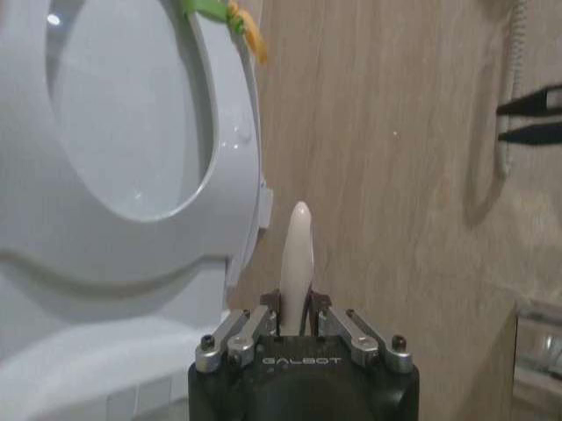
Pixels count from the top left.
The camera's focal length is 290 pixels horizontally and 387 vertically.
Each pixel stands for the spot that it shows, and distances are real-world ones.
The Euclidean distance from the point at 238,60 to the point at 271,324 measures 0.41 m.
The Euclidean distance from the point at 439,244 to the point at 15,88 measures 0.65 m.
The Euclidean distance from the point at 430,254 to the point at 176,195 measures 0.49 m.
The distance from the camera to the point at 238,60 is 0.49 m.
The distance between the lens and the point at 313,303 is 0.19 m.
